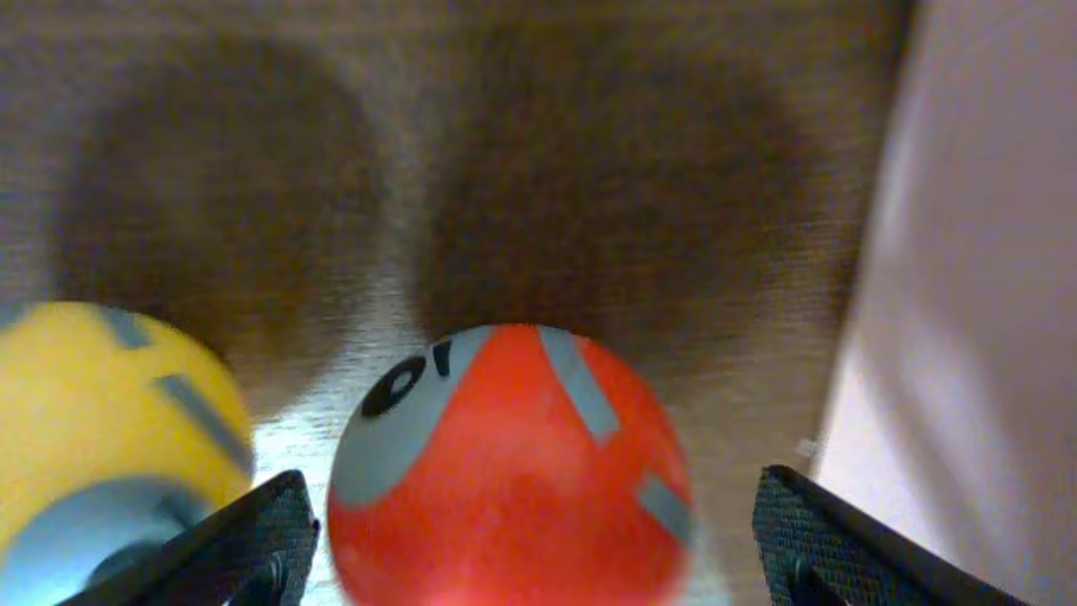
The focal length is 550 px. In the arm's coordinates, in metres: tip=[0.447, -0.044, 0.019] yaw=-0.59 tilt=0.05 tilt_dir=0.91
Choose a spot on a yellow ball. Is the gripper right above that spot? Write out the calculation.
Yellow ball: at (122, 403)
Going straight down, the gripper lands at: (537, 394)
Gap right in the image ~ -0.062 m
Gap up in the image ~ 0.023 m
Image right, in the arm's axes = (cos(yaw), sin(yaw)) = (cos(-0.59), sin(-0.59)) = (0.831, -0.556)
Image up, in the arm's axes = (-sin(yaw), cos(yaw)) = (0.556, 0.831)
Move = gap right * image right + gap up * image up = -0.062 * (0.831, -0.556) + 0.023 * (0.556, 0.831) = (-0.039, 0.054) m
New position = tip + move = (0.447, -0.044) + (-0.039, 0.054) = (0.408, 0.010) m
Distance to move = sqrt((-0.039)**2 + 0.054**2) = 0.067 m
Lined up (within 0.02 m)? 0.067 >= 0.02, so no
